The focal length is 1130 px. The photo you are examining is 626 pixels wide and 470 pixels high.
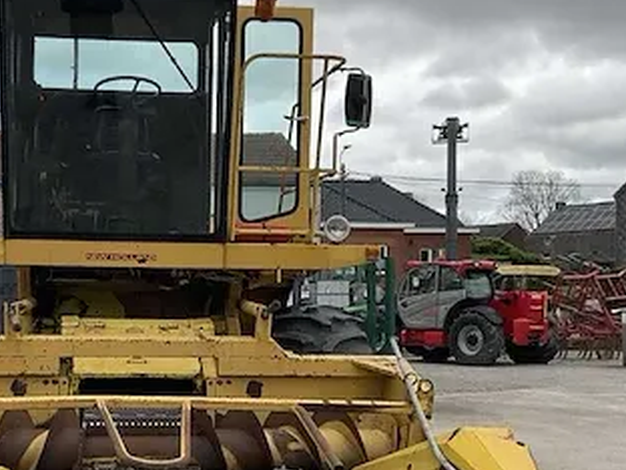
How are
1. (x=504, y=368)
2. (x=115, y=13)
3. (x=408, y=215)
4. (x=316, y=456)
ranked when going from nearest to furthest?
(x=316, y=456) < (x=115, y=13) < (x=504, y=368) < (x=408, y=215)

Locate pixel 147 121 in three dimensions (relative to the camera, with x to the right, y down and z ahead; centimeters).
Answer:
(-80, -55, 551)

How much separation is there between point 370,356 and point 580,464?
4.48m

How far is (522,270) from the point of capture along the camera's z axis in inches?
800

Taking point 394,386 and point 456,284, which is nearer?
point 394,386

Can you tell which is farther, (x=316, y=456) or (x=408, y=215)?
(x=408, y=215)

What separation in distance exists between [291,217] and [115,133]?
4.16ft

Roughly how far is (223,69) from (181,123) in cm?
33

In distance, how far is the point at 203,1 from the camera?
5.46m

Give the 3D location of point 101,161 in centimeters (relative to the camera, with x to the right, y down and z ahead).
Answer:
(-102, -36, 545)

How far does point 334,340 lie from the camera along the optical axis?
6231 mm

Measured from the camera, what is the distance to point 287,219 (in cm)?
634

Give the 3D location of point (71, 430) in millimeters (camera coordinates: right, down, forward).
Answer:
(-955, 772, 4389)

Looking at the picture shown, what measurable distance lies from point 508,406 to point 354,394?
851 cm

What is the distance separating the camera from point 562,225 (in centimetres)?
7001

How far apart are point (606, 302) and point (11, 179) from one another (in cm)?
1984

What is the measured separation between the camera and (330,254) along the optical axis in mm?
5741

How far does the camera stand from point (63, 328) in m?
5.33

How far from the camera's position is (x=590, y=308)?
2282 cm

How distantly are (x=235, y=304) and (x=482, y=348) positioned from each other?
1406cm

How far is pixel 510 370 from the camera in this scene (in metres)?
18.5

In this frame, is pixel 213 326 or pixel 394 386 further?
pixel 213 326

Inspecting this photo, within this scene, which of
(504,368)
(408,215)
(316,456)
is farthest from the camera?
(408,215)
